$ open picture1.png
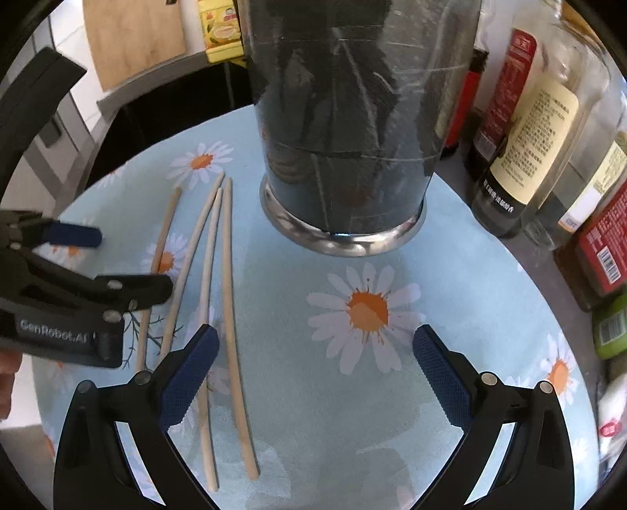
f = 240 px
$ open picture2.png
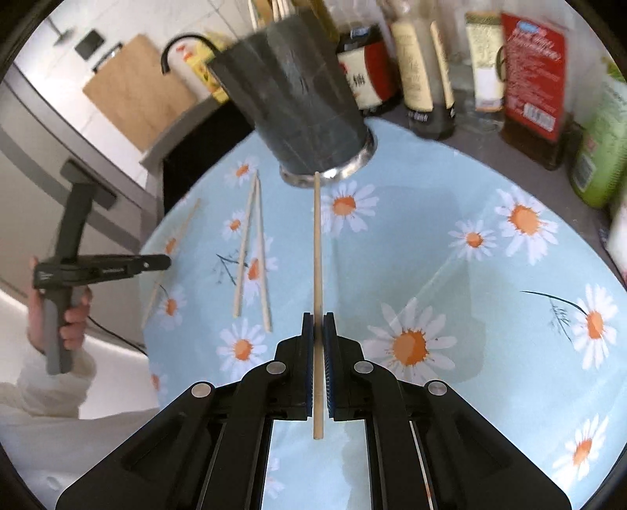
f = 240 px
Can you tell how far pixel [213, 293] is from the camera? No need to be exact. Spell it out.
twenty-three centimetres
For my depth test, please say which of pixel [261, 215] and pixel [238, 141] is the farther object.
pixel [238, 141]
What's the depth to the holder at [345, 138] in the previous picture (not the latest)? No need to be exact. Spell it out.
eight centimetres
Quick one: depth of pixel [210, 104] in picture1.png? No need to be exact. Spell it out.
fifty-one centimetres
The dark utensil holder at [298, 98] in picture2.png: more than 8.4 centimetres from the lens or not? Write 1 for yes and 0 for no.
1
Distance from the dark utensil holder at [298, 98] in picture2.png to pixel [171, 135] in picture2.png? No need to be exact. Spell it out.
seventy-one centimetres
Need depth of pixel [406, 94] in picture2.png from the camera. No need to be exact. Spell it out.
eighteen centimetres
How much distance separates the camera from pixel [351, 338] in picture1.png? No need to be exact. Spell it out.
eleven centimetres
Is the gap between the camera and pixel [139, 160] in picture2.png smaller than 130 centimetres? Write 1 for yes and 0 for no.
1
